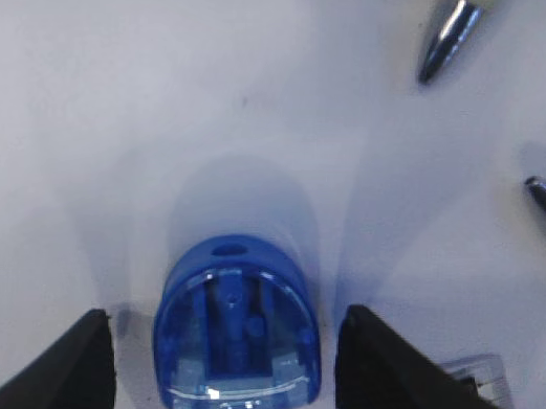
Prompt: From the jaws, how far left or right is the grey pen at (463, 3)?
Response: Right: 47 mm.

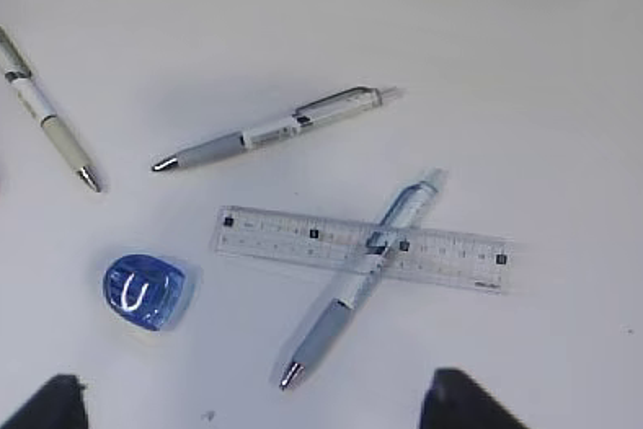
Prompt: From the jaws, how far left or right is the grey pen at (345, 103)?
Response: Right: 62 mm.

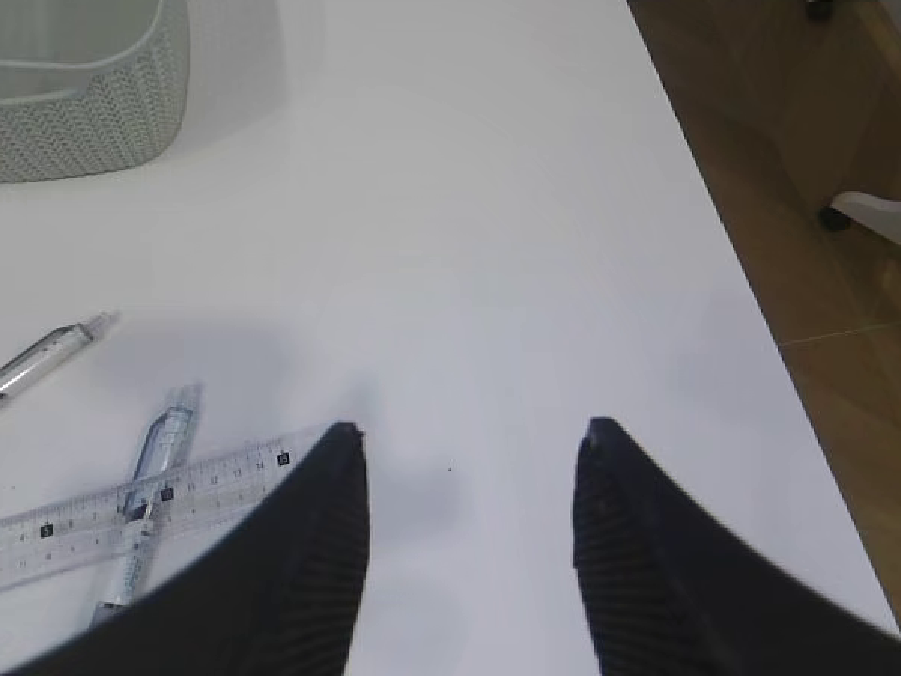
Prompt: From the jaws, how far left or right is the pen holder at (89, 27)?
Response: Left: 216 mm.

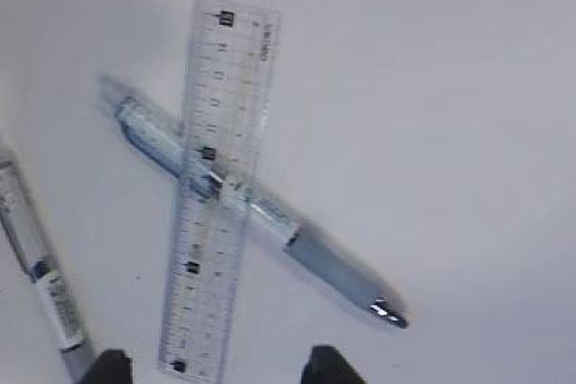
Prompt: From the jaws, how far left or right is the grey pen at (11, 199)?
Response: Left: 81 mm.

